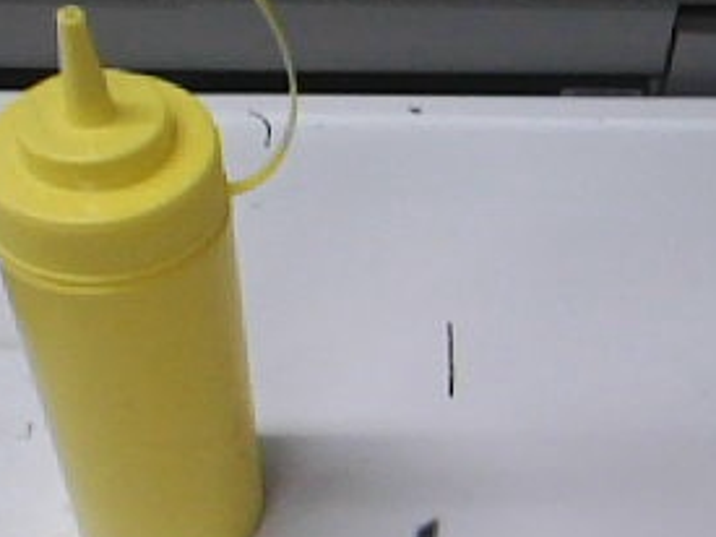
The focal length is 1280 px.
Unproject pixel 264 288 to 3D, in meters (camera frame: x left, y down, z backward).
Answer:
(0.038, 0.008, -0.516)

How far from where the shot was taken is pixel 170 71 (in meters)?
0.61

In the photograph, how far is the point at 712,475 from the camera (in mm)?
448

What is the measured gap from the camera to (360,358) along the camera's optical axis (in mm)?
490

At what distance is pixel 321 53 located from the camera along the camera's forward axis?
0.60 metres

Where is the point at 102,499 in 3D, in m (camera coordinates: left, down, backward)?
(0.078, 0.070, -0.389)

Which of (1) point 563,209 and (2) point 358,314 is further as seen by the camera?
(1) point 563,209

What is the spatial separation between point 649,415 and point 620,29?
20.2 cm

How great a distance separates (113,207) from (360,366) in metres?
0.20

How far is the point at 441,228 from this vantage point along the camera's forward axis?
539 mm

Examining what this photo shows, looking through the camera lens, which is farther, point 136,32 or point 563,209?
point 136,32

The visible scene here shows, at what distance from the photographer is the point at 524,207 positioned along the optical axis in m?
0.55

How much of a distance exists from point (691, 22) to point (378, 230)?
0.18 metres

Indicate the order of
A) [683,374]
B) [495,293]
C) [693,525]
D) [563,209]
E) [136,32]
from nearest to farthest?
[693,525] < [683,374] < [495,293] < [563,209] < [136,32]

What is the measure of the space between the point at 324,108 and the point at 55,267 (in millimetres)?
299

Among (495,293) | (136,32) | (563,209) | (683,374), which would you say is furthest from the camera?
(136,32)

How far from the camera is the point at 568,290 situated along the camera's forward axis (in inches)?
20.21

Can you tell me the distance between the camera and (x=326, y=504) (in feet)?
1.45

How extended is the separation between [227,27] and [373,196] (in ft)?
0.36

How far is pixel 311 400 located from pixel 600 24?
233mm

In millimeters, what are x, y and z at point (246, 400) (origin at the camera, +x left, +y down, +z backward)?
(34, 40, -388)

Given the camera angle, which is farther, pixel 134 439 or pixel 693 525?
pixel 693 525

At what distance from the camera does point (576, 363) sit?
487 mm
